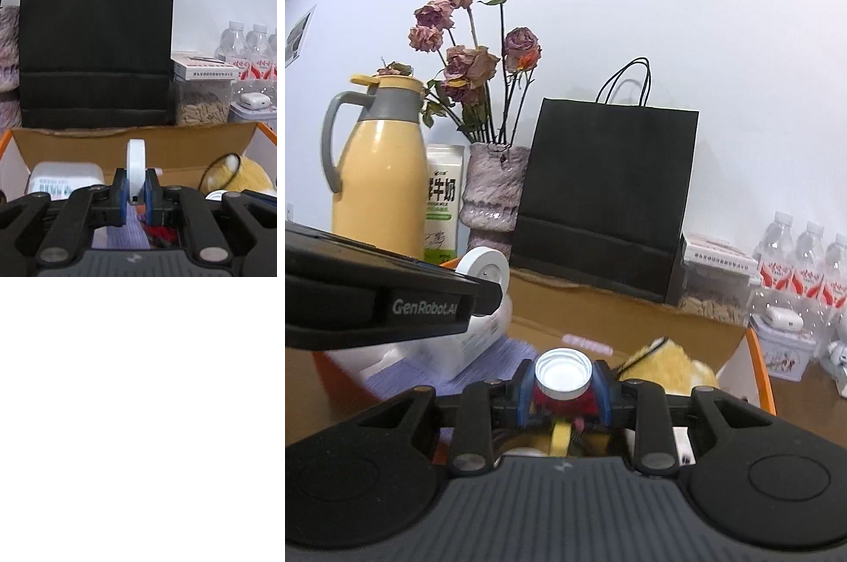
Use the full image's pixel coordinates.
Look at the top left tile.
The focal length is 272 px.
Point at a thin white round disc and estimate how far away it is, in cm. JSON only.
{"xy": [135, 161], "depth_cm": 13.5}
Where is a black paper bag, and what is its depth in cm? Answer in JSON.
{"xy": [96, 37], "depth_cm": 41.7}
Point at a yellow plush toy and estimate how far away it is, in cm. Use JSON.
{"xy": [247, 171], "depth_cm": 23.1}
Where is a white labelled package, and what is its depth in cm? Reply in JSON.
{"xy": [65, 178], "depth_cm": 21.1}
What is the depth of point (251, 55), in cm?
53.7
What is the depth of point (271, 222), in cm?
7.7
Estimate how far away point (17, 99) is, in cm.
45.9
